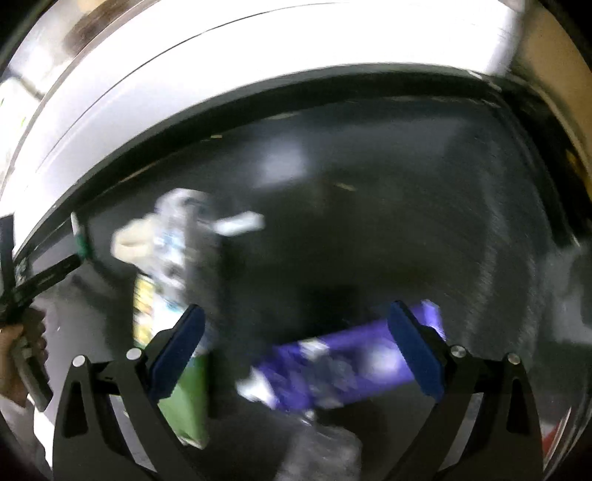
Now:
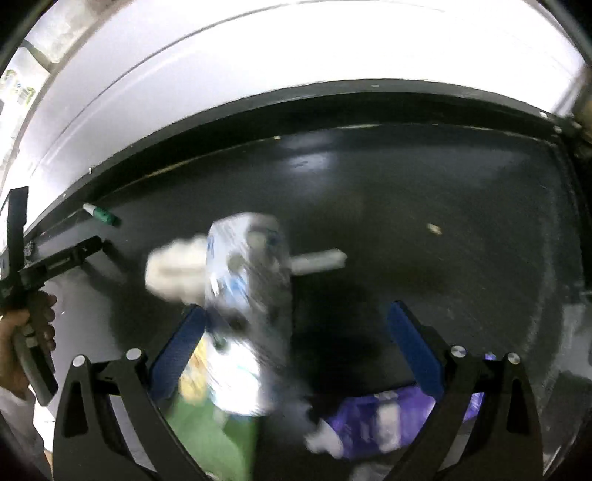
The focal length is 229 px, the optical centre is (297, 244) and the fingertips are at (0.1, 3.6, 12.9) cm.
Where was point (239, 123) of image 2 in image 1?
[190, 126]
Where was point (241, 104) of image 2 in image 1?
[193, 109]
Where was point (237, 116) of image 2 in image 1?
[189, 120]
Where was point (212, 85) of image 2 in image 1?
[169, 98]
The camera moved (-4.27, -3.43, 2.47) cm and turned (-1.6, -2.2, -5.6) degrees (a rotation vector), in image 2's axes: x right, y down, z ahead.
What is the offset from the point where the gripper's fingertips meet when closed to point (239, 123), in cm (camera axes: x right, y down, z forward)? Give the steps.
Same point in image 1: (190, 126)
Lens distortion: too large to triangulate
Depth: about 19.3 cm
Right of the camera: about -5.5 cm
Down from the camera: about -11.5 cm
From the fingertips = (right, down, depth) - fingertips = (-5.5, -11.5, 19.3) - (0.1, 3.6, 12.9) = (-5.6, -15.1, 6.4) cm
If I closed now, would that point be between the fingertips? no
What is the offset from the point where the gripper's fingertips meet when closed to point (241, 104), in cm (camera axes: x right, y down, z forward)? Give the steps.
Same point in image 1: (193, 109)
Lens distortion: too large to triangulate
Depth: about 18.0 cm
Right of the camera: about -5.2 cm
Down from the camera: about -12.9 cm
From the fingertips = (right, down, depth) - fingertips = (-5.2, -12.9, 18.0) - (0.1, 3.6, 12.9) = (-5.3, -16.5, 5.1) cm
If I closed now, would that point be between the fingertips? no
